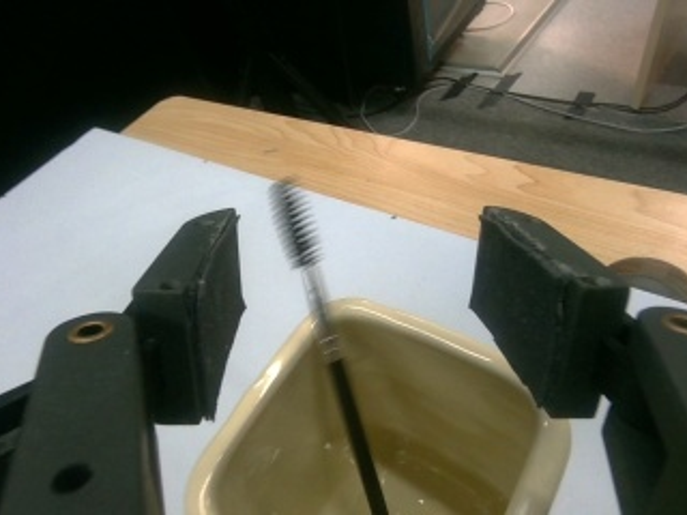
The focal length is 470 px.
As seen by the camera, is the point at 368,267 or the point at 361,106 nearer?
the point at 368,267

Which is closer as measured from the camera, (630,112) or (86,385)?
(86,385)

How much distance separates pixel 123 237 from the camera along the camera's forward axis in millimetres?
377

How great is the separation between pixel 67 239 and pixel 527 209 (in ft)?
1.215

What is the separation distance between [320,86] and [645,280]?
1408 mm

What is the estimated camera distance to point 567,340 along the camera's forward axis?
0.078 meters

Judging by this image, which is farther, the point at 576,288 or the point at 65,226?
the point at 65,226

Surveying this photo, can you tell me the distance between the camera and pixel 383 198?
36.8cm

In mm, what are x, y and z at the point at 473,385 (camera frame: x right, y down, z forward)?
(38, 37, 137)

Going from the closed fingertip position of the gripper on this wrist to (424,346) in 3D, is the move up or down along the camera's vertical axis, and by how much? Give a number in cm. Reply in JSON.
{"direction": "down", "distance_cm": 2.0}

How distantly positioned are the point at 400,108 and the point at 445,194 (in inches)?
52.76

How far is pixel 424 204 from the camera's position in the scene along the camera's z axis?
1.161 ft

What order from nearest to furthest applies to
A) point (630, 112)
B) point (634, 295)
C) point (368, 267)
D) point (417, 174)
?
1. point (634, 295)
2. point (368, 267)
3. point (417, 174)
4. point (630, 112)

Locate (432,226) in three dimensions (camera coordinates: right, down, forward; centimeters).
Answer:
(6.4, -2.2, 33.8)

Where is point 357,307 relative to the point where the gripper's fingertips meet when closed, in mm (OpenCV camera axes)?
(0, 9, 34)

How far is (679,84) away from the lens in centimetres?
136.9

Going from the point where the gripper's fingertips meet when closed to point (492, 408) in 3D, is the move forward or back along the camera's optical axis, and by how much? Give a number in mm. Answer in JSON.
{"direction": "forward", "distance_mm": 26}

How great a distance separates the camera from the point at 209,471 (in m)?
0.122

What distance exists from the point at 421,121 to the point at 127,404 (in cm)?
157.2

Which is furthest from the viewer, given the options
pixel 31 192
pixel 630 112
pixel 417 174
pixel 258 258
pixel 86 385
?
pixel 630 112

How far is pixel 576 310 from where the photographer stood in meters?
0.075

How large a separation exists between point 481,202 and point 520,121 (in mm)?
1215

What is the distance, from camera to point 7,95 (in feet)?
2.357

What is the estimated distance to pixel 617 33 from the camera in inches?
63.17

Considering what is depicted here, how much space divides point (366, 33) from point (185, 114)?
1033 millimetres

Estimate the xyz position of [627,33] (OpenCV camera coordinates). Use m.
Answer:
(0.953, -0.754, 1.591)

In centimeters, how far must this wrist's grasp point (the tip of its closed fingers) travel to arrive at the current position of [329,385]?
6.7
